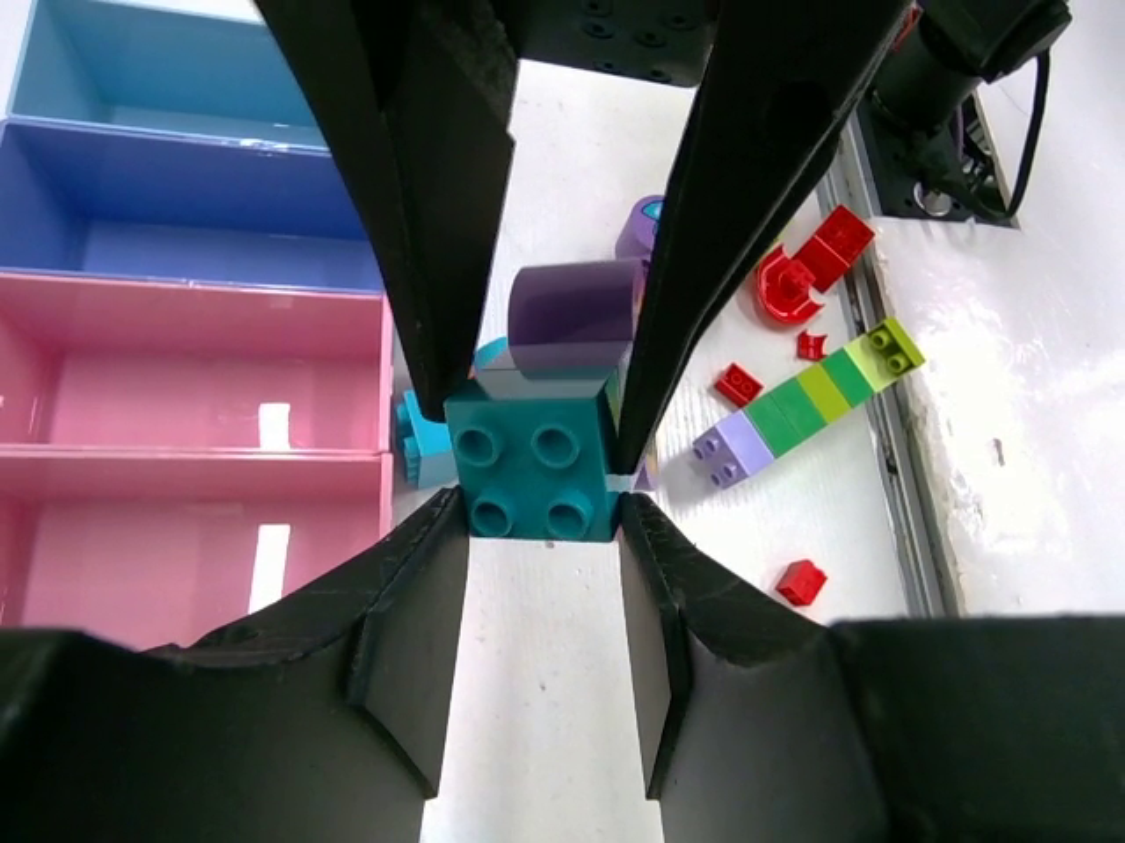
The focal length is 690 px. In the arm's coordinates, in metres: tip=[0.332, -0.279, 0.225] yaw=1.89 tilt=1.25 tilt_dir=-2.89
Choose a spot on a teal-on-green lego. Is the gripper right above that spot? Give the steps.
Teal-on-green lego: at (533, 438)
Spot straight below the gripper: (540, 506)
Offset right in the picture ≈ -0.004 m
Offset up in the picture ≈ 0.007 m
Picture right, in the arm's axes = (cos(yaw), sin(yaw)) = (cos(1.89), sin(1.89)) = (-0.314, 0.949)
Picture up, in the arm's axes = (-sin(yaw), cos(yaw)) = (-0.949, -0.314)
Move = offset right × picture right + offset up × picture up = -0.004 × (-0.314, 0.949) + 0.007 × (-0.949, -0.314) = (-0.005, -0.006) m
Target = tip + move = (0.332, -0.279) + (-0.005, -0.006) = (0.327, -0.285) m
Distance to move = √((-0.005)² + (-0.006)²) = 0.008 m
Lined up (within 0.02 m)? 0.008 < 0.02, so yes
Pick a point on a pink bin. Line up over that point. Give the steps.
Pink bin: at (197, 431)
Spot straight below the gripper: (540, 506)
Offset right in the picture ≈ -0.141 m
Offset up in the picture ≈ 0.080 m
Picture right, in the arm's axes = (cos(yaw), sin(yaw)) = (cos(1.89), sin(1.89)) = (-0.314, 0.949)
Picture up, in the arm's axes = (-sin(yaw), cos(yaw)) = (-0.949, -0.314)
Move = offset right × picture right + offset up × picture up = -0.141 × (-0.314, 0.949) + 0.080 × (-0.949, -0.314) = (-0.032, -0.159) m
Target = tip + move = (0.332, -0.279) + (-0.032, -0.159) = (0.300, -0.438) m
Distance to move = √((-0.032)² + (-0.159)²) = 0.162 m
Lined up before the move (within 0.02 m)? 0.162 ≥ 0.02, so no
